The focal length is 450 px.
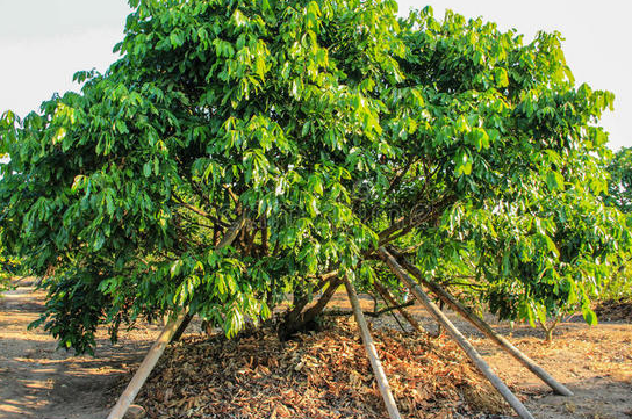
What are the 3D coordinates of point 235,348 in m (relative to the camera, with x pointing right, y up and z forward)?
(-1.19, -2.05, 6.70)

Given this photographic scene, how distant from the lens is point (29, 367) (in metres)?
8.01

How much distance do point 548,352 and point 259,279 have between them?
6.54 metres

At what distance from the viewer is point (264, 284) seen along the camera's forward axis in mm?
4879

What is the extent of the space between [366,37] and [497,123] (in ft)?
5.71

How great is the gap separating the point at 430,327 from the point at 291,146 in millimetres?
8497

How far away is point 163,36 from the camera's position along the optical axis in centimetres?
474

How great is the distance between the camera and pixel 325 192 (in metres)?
4.71

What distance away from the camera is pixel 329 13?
481 cm

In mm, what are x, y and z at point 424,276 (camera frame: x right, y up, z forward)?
(1548, -961, 6535)

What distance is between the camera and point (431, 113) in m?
5.25

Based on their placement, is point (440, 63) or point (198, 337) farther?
point (198, 337)

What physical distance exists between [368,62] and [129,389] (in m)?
4.51

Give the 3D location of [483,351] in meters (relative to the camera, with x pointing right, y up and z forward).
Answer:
(3.18, -2.69, 8.73)

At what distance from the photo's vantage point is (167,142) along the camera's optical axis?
4.43 m

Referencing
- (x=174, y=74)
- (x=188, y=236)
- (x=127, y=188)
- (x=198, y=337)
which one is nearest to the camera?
(x=127, y=188)

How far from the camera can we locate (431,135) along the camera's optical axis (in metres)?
4.70

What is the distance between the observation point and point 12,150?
13.6 ft

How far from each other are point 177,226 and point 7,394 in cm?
377

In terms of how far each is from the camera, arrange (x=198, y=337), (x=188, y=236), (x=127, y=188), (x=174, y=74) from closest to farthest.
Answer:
(x=127, y=188), (x=174, y=74), (x=188, y=236), (x=198, y=337)

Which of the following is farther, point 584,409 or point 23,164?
point 584,409

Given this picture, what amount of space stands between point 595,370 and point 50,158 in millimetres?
8138
